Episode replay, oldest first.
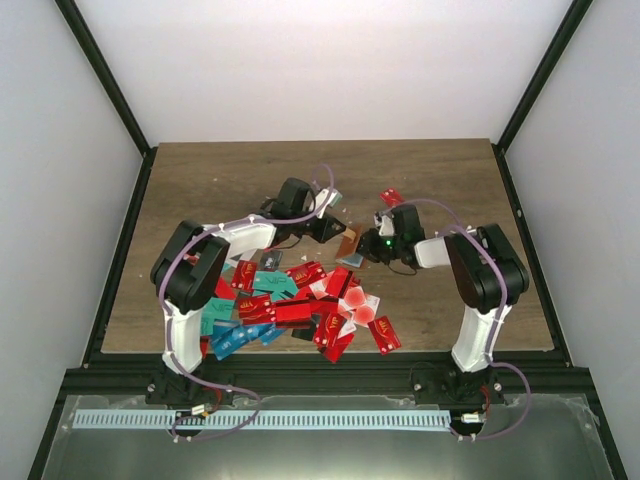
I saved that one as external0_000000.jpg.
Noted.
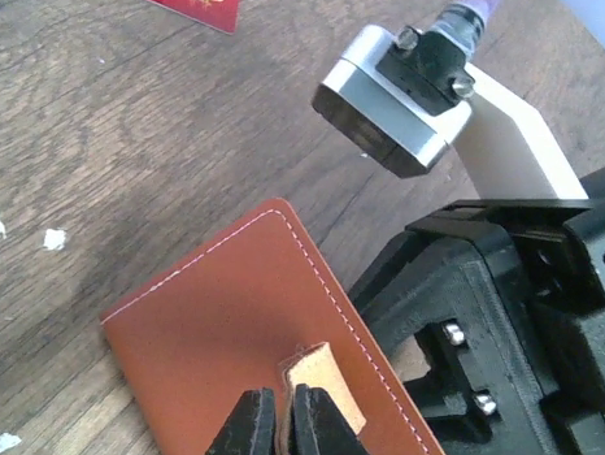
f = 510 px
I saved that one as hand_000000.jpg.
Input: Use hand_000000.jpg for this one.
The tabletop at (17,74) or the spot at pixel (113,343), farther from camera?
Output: I'd go with the tabletop at (17,74).
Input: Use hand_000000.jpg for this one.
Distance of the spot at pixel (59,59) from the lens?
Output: The spot at pixel (59,59) sits about 7.7 inches away.
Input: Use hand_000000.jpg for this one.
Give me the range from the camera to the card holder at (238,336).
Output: Roughly 5.3 inches.
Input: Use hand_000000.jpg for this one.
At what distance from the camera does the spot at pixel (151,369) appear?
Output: 5.8 inches.
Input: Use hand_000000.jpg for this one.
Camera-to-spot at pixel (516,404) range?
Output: Its depth is about 5.2 inches.
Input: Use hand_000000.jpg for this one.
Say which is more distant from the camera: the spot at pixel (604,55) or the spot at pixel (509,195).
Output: It would be the spot at pixel (604,55).
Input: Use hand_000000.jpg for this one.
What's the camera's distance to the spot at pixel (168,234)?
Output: I'd estimate 7.4 inches.
